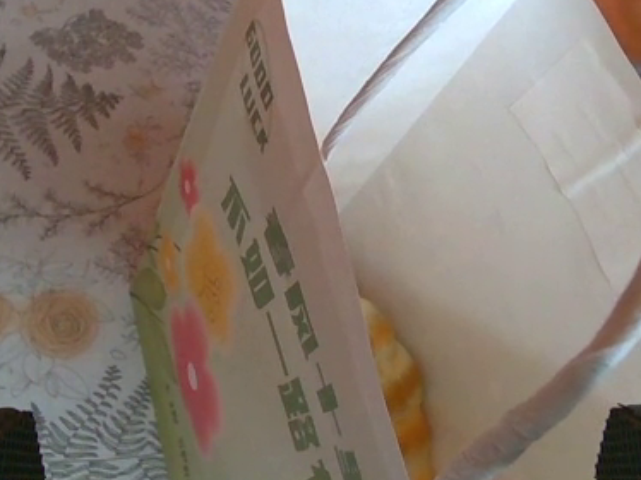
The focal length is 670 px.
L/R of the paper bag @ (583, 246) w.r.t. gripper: Right.
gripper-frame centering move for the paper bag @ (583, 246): 9.7 cm right and 4.8 cm down.
